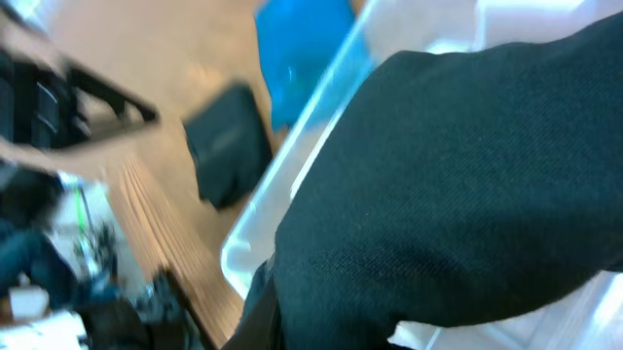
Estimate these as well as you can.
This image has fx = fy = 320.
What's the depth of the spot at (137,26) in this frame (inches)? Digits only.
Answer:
30.1
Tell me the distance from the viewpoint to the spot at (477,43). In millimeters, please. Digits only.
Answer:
376
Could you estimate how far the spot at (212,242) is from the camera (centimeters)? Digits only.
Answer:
53.8
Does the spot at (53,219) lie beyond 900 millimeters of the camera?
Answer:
Yes
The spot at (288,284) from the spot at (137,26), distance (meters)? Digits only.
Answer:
0.891
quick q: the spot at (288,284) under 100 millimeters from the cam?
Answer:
Yes
